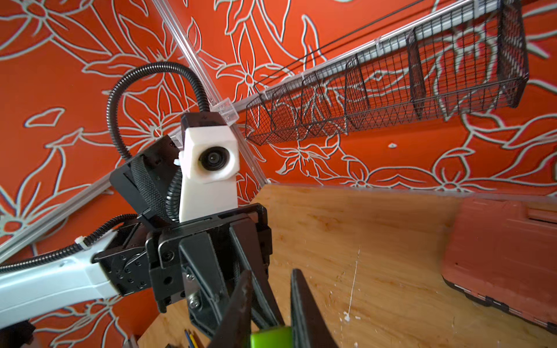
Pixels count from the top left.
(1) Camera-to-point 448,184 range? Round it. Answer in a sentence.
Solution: Along the camera's viewing axis, point 448,184 is 21 inches out.
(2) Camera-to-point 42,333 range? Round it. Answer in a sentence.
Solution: Along the camera's viewing axis, point 42,333 is 20 inches out.
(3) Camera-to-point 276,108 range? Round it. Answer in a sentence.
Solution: Along the camera's viewing axis, point 276,108 is 27 inches out.
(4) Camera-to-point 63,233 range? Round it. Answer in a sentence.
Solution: Along the camera's viewing axis, point 63,233 is 21 inches out.
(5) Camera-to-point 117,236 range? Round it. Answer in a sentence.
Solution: Along the camera's viewing axis, point 117,236 is 10 inches out.
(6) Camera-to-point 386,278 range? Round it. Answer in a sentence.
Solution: Along the camera's viewing axis, point 386,278 is 17 inches out.
